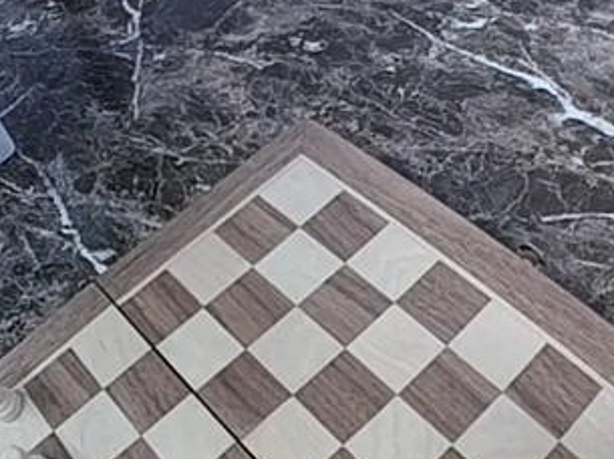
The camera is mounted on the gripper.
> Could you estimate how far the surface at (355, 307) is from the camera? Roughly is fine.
30 centimeters
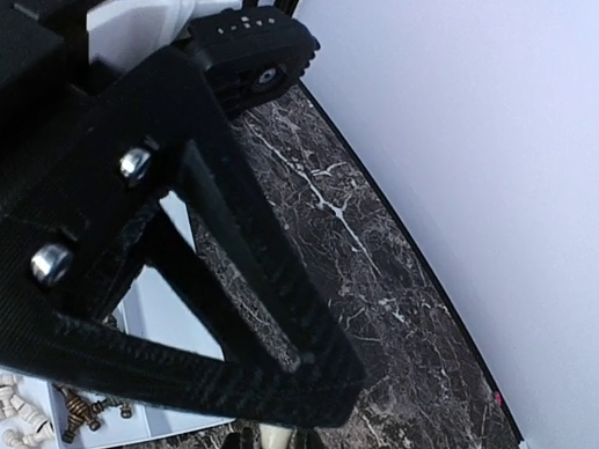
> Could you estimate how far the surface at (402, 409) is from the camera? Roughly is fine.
42 centimeters
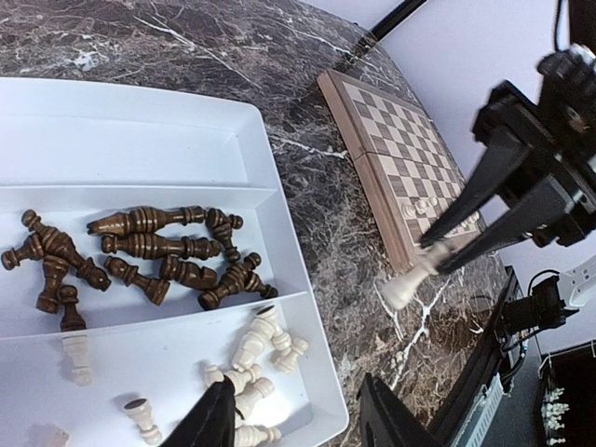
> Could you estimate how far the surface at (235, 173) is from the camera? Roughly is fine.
27 centimeters
